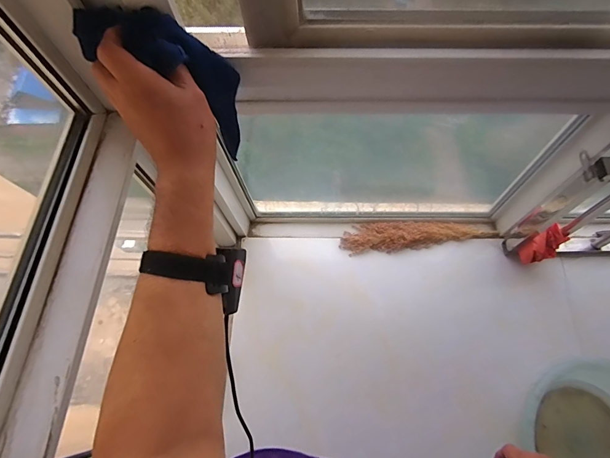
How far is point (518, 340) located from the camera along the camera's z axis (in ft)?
2.495

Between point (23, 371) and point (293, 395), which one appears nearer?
point (23, 371)

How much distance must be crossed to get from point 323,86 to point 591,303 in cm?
86.5

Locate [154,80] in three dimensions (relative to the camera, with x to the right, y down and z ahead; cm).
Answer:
(-13.7, -13.6, 33.8)

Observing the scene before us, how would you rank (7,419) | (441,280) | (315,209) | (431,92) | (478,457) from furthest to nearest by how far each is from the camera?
(315,209), (441,280), (478,457), (431,92), (7,419)

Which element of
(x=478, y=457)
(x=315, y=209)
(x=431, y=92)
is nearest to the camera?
(x=431, y=92)

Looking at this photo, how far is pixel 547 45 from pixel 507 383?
2.077 feet

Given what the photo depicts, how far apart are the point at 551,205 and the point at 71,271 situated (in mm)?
919

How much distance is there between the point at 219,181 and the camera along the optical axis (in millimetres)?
711

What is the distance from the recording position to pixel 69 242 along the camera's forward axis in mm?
408

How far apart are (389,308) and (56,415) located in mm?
628

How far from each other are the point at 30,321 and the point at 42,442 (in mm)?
110

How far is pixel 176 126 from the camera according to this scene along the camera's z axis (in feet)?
1.113

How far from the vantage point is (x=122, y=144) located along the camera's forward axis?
0.456 m

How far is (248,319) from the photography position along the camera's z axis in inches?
31.82

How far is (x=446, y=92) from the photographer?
1.480ft

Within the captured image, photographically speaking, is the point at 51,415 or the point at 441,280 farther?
the point at 441,280

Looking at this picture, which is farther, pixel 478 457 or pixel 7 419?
pixel 478 457

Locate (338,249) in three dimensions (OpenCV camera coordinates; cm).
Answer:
(8.8, 5.1, 88.5)

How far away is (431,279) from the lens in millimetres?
811

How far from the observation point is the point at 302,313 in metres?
0.831

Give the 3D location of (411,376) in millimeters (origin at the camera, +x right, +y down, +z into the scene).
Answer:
(234, 321, 757)

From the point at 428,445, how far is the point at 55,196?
76.3 centimetres
